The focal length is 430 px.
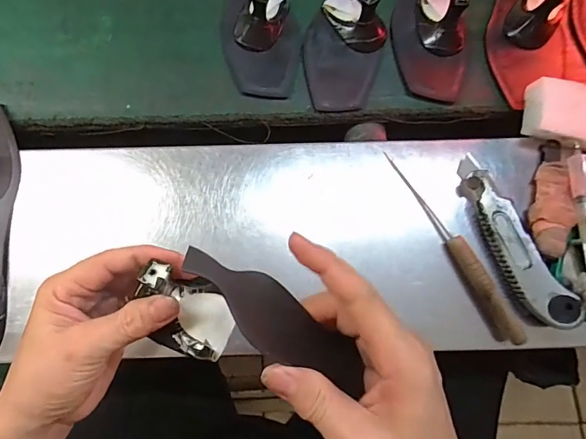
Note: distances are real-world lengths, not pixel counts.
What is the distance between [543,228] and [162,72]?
0.400 meters

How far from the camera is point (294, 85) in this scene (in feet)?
1.507

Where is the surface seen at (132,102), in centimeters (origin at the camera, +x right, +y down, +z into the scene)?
(-17.1, -12.5, 43.3)

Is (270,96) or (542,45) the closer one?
(270,96)

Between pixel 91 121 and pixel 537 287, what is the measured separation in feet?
1.481

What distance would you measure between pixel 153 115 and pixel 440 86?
30.7cm

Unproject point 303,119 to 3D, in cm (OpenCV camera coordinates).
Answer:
(0.9, -10.7, 45.6)

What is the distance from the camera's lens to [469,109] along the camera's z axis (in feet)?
1.566

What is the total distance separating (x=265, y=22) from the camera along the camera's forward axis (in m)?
0.455

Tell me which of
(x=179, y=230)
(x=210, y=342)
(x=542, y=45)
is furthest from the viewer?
(x=542, y=45)

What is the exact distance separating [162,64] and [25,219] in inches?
8.43

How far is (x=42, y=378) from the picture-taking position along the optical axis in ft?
0.755

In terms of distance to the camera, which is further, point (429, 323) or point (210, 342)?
point (429, 323)

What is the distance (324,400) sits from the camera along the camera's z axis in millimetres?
223

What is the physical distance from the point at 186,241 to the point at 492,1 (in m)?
0.439

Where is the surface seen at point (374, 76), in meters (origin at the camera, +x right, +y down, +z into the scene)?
(0.086, -0.156, 0.473)

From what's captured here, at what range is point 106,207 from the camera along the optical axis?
1.276 feet

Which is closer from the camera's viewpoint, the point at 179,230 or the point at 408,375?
the point at 408,375

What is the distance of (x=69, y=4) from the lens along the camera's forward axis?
448 mm

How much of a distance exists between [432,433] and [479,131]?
340mm

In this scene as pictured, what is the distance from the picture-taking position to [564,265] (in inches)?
17.21

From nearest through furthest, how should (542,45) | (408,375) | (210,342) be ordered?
(408,375) → (210,342) → (542,45)

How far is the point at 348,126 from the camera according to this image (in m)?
0.467
